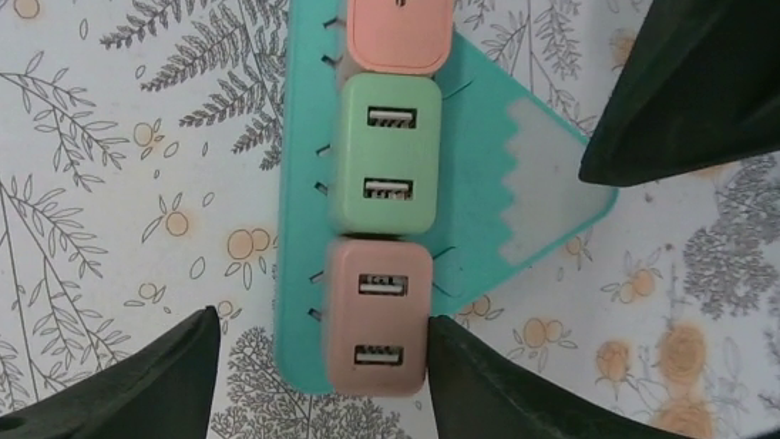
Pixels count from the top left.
Measured from the camera, the green plug at (383,193) is 0.148 m away.
Judging from the image, the green plug at (383,193) is about 0.041 m long.
The green plug at (383,193) is approximately 0.027 m in width.
Measured from the camera, the pink plug at (379,278) is 0.151 m away.
